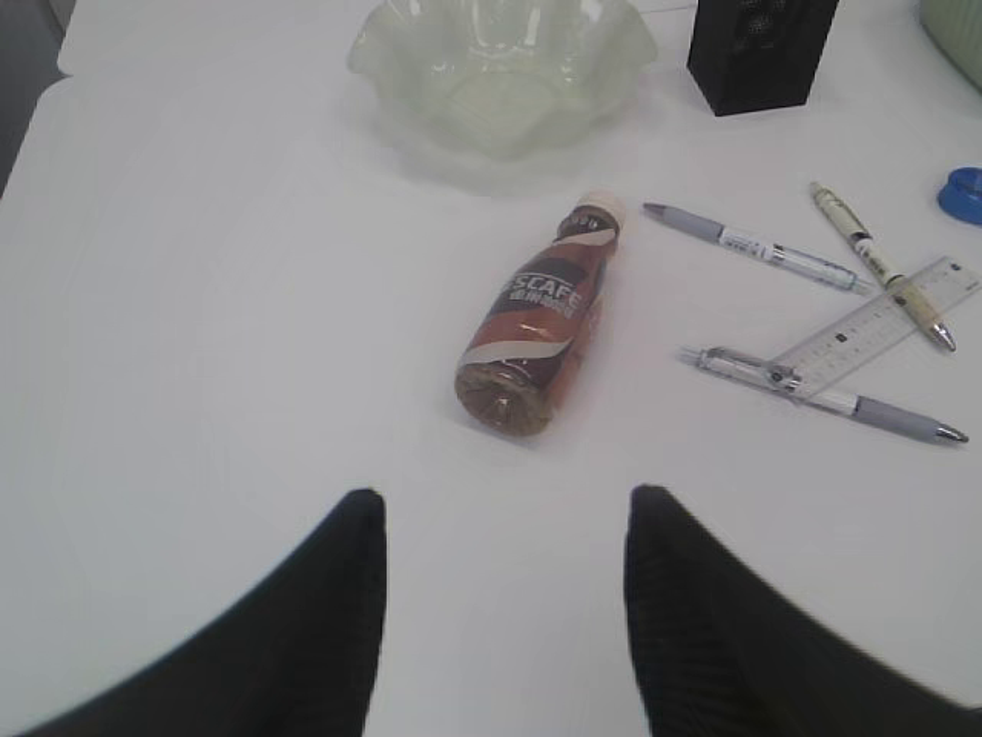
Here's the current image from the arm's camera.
[INFO] finger-to-coffee gap: 267 mm
